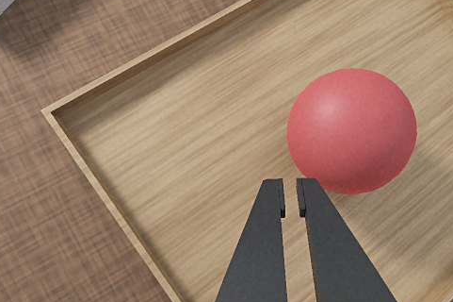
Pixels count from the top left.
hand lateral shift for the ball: 3.0 cm right.
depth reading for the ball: 14.8 cm.
